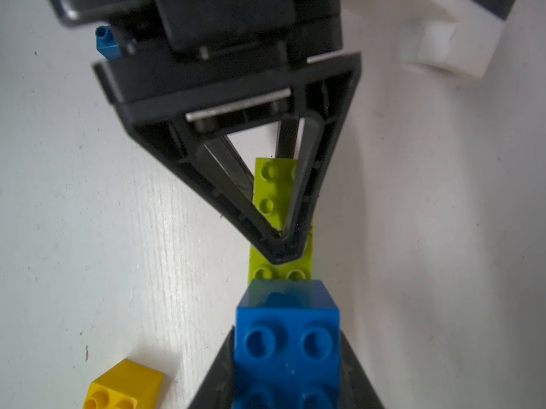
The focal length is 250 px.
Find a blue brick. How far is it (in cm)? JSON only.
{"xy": [286, 344], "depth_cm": 7.2}
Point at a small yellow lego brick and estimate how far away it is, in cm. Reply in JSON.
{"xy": [123, 393], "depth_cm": 15.2}
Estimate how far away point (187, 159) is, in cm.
7.6
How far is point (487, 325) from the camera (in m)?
0.170
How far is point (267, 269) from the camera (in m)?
0.118
